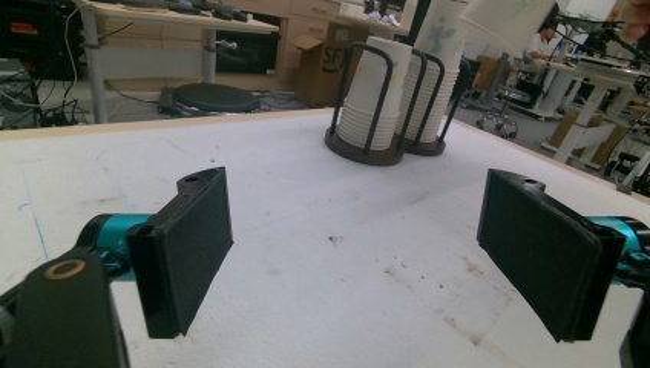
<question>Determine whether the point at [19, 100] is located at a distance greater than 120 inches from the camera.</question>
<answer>no</answer>
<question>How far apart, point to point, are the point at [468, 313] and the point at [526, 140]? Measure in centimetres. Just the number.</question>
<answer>359.4</answer>
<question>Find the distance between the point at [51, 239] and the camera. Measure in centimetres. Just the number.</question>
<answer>20.8</answer>
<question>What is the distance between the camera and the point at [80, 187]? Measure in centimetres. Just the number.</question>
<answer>25.9</answer>
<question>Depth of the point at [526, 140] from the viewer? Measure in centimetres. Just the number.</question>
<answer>324.5</answer>
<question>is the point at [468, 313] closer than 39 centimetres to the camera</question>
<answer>yes</answer>
